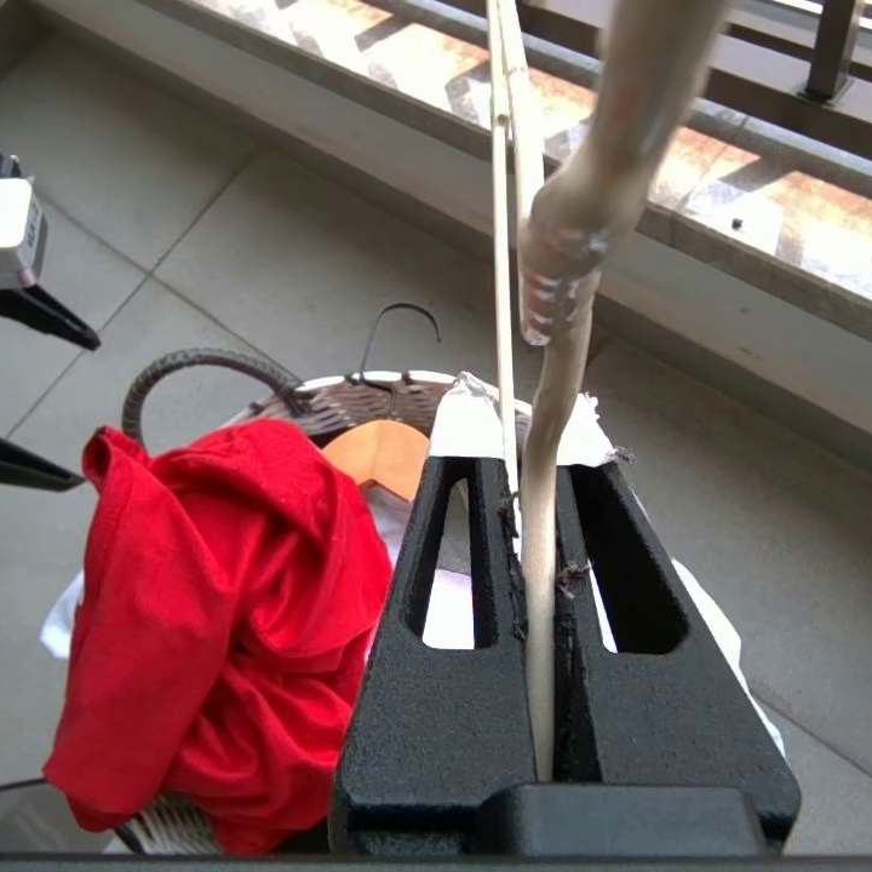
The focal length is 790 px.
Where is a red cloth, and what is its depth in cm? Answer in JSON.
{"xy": [235, 564], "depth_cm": 41.4}
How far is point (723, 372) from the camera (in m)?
0.79
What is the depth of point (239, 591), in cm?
40.4
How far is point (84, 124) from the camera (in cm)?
127.8
